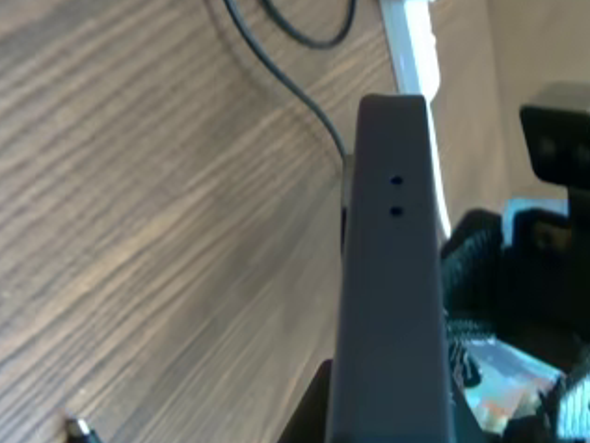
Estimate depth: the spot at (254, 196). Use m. 0.373 metres
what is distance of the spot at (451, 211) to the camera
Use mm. 712 millimetres
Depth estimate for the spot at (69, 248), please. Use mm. 265 millimetres
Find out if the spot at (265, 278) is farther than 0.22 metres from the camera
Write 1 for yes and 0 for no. 1
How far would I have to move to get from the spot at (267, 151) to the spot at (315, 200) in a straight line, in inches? 2.6 inches
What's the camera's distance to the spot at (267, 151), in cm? 38.2 centimetres
